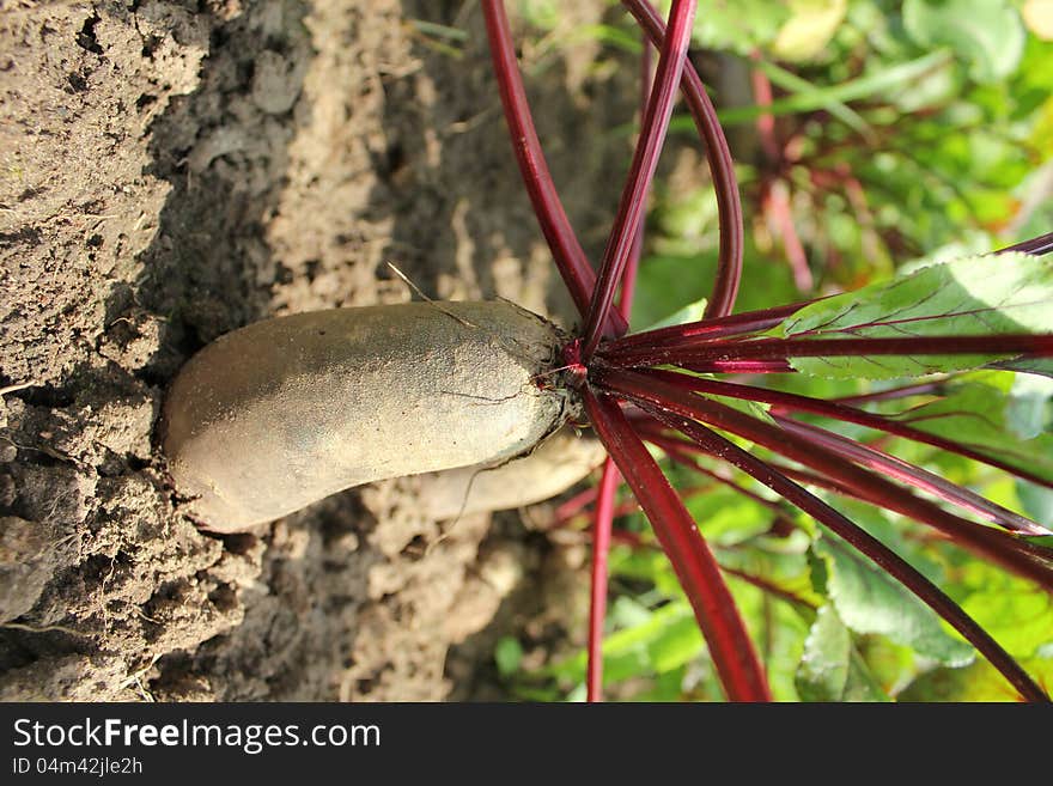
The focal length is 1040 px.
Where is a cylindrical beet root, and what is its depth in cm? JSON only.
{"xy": [355, 402], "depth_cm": 28.8}
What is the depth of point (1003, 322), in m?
0.252
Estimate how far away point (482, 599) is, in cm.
41.2
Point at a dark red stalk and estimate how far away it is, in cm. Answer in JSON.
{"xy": [682, 553], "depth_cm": 27.2}
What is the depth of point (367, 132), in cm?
37.9
